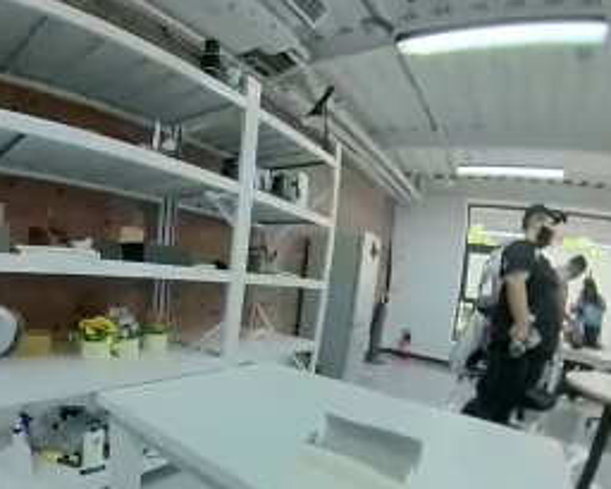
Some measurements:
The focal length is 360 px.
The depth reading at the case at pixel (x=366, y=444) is 0.5 m.
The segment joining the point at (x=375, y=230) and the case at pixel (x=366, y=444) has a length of 5.2 m.
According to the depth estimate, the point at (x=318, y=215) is 2.4 m from the camera.
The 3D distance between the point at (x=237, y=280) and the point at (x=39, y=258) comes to 1.0 m.
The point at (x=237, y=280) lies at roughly 1.7 m from the camera.
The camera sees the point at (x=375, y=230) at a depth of 5.6 m.
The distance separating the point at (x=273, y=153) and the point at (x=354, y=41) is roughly 1.1 m.
